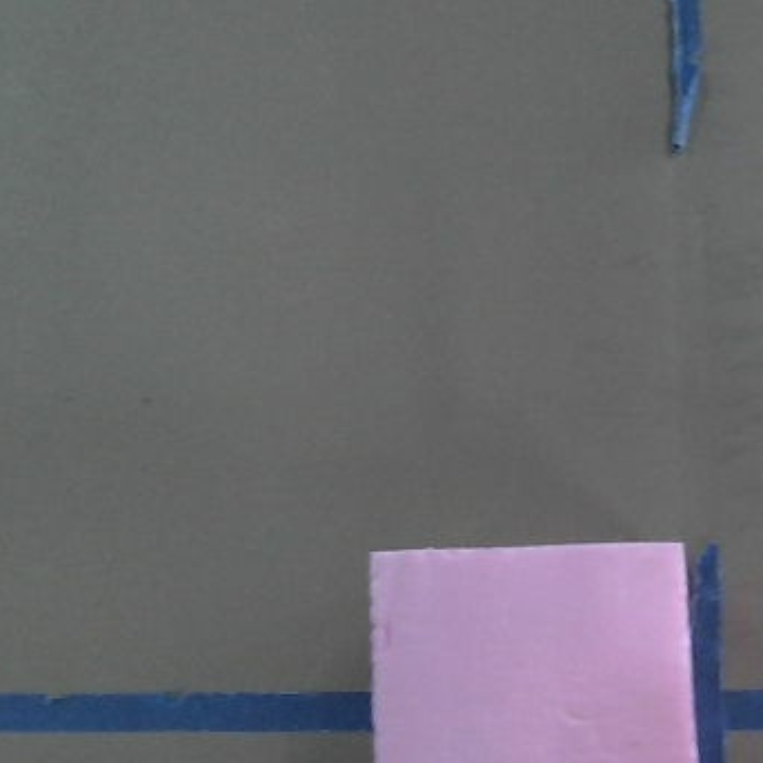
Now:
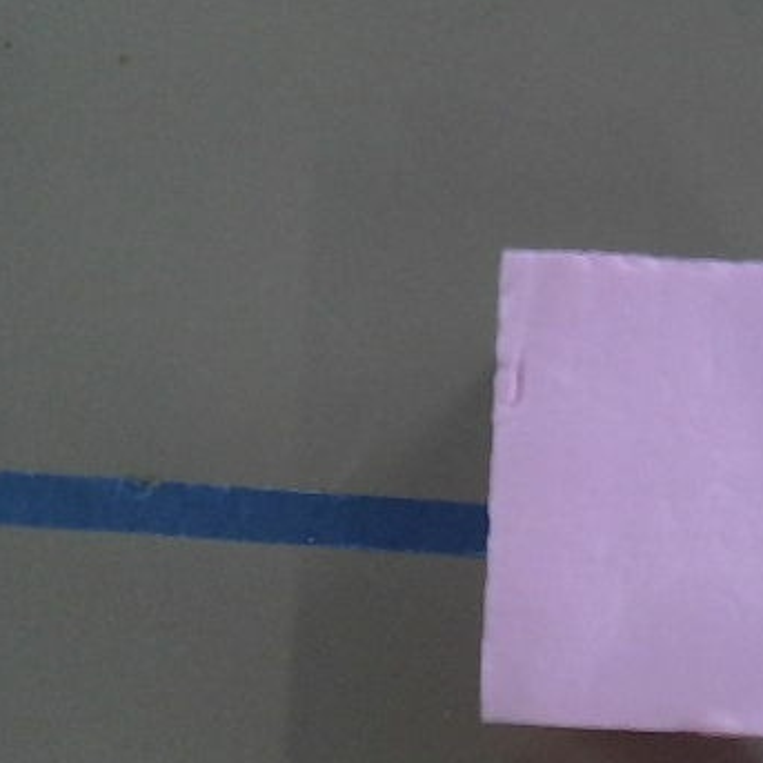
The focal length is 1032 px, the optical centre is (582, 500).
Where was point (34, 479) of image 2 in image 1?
[102, 698]
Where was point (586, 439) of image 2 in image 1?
[432, 670]
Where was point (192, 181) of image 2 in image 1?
[201, 481]
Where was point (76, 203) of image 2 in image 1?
[124, 503]
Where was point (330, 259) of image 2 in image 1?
[297, 526]
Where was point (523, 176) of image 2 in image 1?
[428, 456]
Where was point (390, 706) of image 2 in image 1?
out of view
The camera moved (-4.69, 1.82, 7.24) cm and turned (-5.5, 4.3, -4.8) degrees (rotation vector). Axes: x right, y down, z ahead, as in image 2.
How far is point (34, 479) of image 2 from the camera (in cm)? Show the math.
Same point in image 1: (102, 698)
Lens distortion: small
Corrected for the turn = (102, 698) rotated by (5.5, -4.3, 4.8) degrees = (-1, 558)
Parallax in y = 558 − 479 = 79 px
Pixels from centre = 558 − 500 = 58 px
Depth = (focal length × move down − pixels from centre × move ahead) ÷ parallax = (1032 × 1.82 − 58 × 7.24) ÷ 79 = (1878.24 − 419.92) ÷ 79 = 1458.32 ÷ 79 = 18.5 cm
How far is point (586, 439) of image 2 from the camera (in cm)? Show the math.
Same point in image 1: (432, 670)
Lens distortion: small
Corrected for the turn = (432, 670) rotated by (5.5, -4.3, 4.8) degrees = (344, 555)
Parallax in x = 344 − 586 = -242 px
Pixels from centre = 344 − 582 = -238 px
Depth = (focal length × move right − pixels from centre × move ahead) ÷ parallax = (1032 × (-4.69) − (-238) × 7.24) ÷ (-242) = (-4840.08 − (-1723.12)) ÷ (-242) = -3116.96 ÷ (-242) = 12.9 cm
